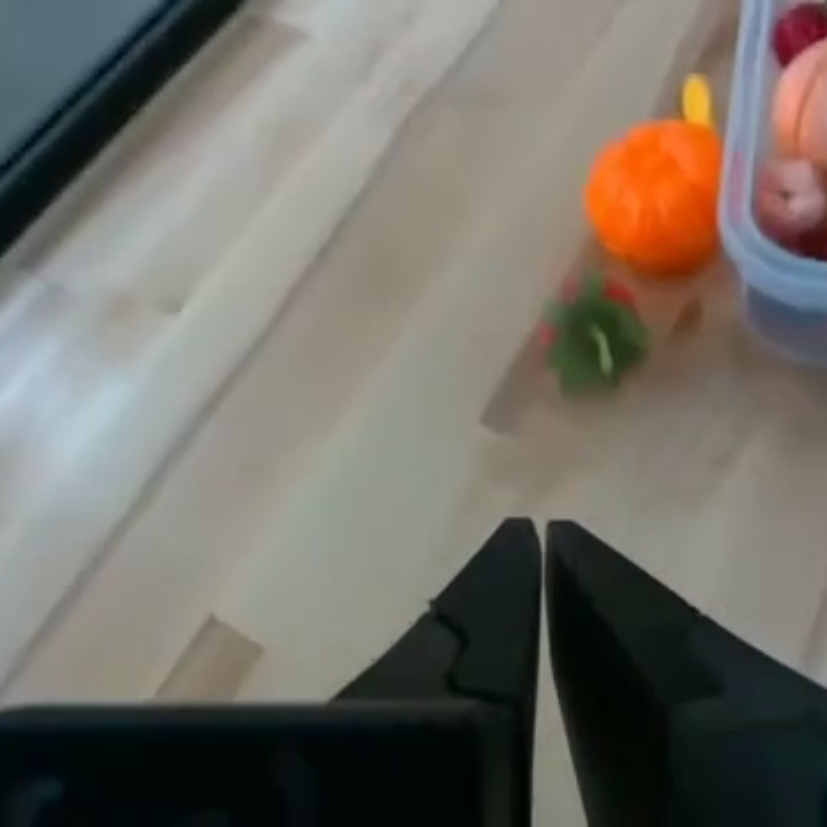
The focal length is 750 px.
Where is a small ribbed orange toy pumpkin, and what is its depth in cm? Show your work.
Pixel: (653, 191)
Endpoints: (649, 274), (656, 122)
Apparent size = √((656 − 649)² + (274 − 122)²) = 152 px
True size ≈ 5.2 cm
Depth = focal length × true size ÷ apparent size = 750 × 5.2 ÷ 152 = 25.7 cm
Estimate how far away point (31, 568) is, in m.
0.25
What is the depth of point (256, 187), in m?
0.32
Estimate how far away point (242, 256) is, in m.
0.30
